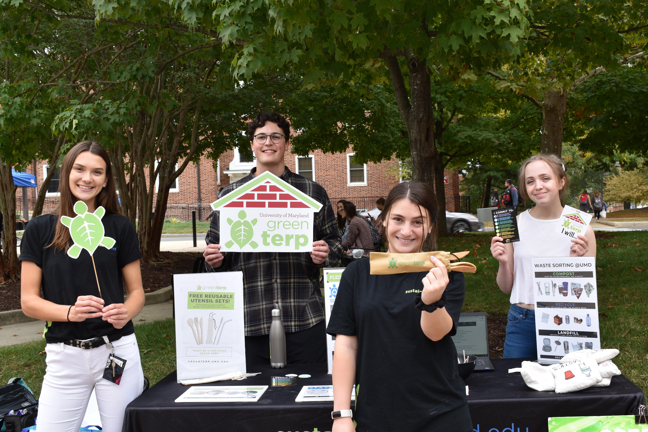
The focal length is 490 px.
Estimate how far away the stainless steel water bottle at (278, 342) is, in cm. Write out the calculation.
Opposite edges: (275, 308), (278, 368)
Physical size ≈ 33.7 cm
Size in pixels = √((278 − 275)² + (368 − 308)²) = 60 px
Distance from the camera = focal length × physical size / size in pixels = 490 × 33.7 / 60 = 275.2 cm
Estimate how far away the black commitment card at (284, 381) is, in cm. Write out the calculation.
Opposite edges: (271, 381), (296, 381)
Physical size ≈ 13.3 cm
Size in pixels = 296 − 271 = 25 px
Distance from the camera = focal length × physical size / size in pixels = 490 × 13.3 / 25 = 260.7 cm
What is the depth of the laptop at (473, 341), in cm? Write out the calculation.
Opposite edges: (467, 312), (475, 371)
Physical size ≈ 35.0 cm
Size in pixels = √((475 − 467)² + (371 − 312)²) = 60 px
Distance from the camera = focal length × physical size / size in pixels = 490 × 35.0 / 60 = 285.8 cm
